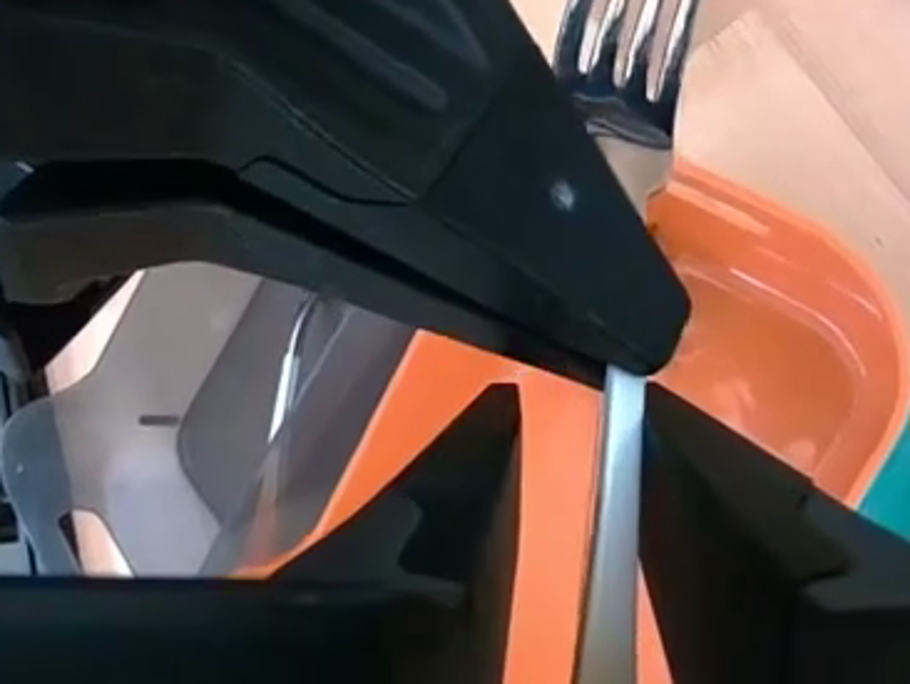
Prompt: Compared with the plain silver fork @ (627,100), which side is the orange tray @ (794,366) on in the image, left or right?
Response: Right.

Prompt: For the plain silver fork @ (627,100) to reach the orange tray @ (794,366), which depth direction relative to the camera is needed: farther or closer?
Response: Farther.

